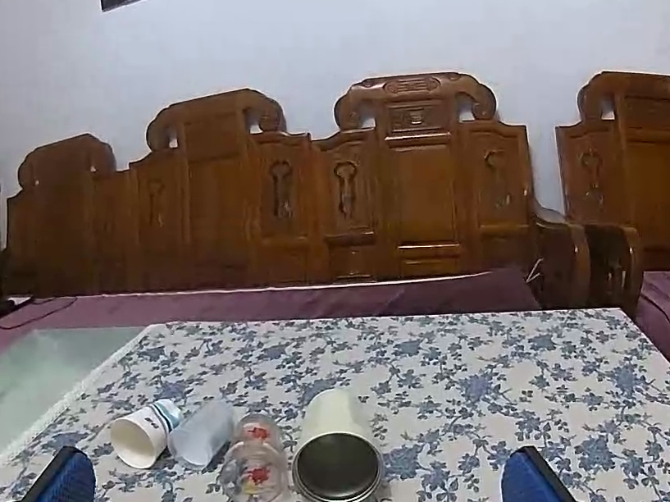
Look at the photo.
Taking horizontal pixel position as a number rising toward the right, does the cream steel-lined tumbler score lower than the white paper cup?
no
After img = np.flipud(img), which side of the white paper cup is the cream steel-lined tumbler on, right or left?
right
